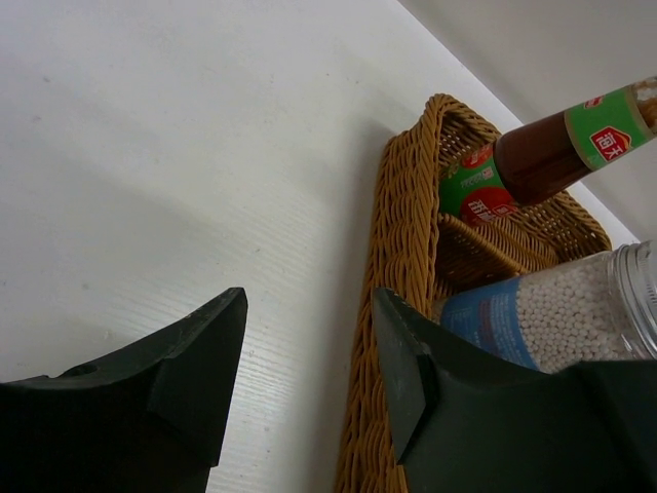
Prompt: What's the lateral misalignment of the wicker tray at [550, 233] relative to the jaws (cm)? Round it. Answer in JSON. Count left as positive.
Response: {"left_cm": -26}

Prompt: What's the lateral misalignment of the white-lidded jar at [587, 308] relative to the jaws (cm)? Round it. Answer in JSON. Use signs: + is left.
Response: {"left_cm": -13}

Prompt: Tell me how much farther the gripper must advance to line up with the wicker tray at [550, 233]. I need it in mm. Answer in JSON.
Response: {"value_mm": 209}

